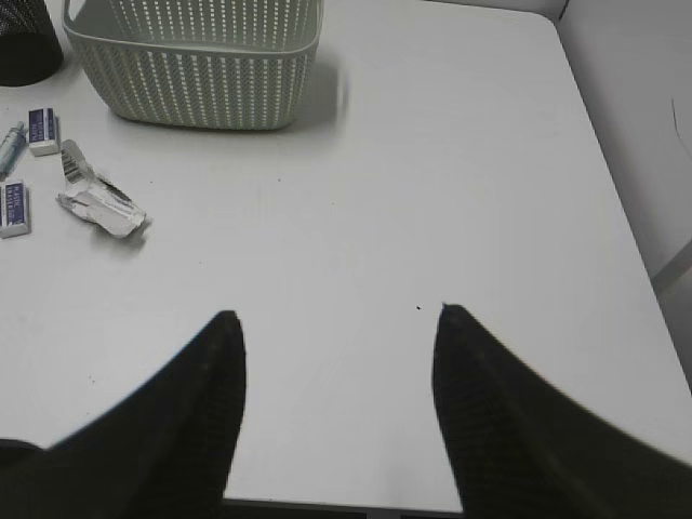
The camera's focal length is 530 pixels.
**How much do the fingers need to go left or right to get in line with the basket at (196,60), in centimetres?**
10.6 to the left

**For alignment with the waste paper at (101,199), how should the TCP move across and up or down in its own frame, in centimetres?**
18.2 to the left, then 6.9 down

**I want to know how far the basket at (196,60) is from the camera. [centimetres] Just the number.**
41.0

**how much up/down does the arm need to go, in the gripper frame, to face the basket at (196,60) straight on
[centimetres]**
2.9 up

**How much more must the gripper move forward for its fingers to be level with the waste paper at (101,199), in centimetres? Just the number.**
29.5

